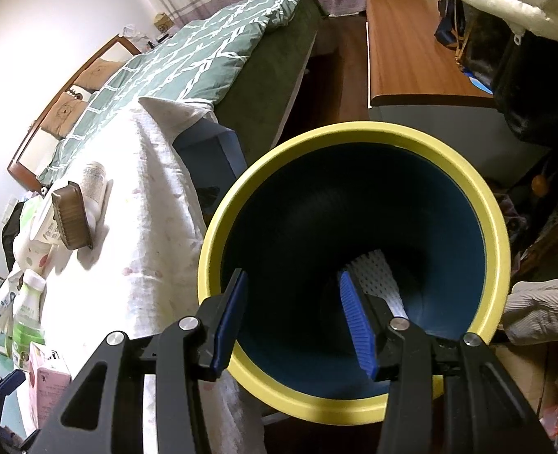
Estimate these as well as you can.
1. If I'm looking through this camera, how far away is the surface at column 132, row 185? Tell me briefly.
220 mm or so.
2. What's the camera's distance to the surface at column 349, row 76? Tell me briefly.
About 1365 mm from the camera.
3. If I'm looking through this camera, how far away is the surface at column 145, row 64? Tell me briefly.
1544 mm.
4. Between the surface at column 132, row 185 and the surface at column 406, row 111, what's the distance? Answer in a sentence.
It's about 440 mm.
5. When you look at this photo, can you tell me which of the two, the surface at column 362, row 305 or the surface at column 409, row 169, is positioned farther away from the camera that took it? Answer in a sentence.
The surface at column 409, row 169 is further away.
